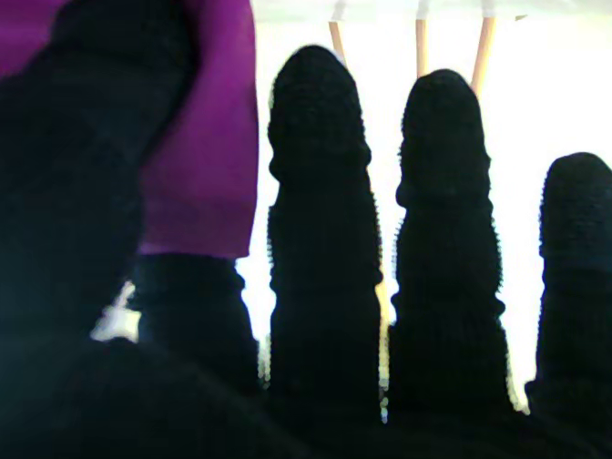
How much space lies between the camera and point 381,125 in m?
0.521

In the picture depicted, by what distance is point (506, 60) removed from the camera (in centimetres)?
43.9

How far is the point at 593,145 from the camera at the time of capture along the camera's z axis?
16.82 inches

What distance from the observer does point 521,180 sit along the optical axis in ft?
1.539

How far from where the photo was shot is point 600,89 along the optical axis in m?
0.411

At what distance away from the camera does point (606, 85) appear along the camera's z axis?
407 millimetres
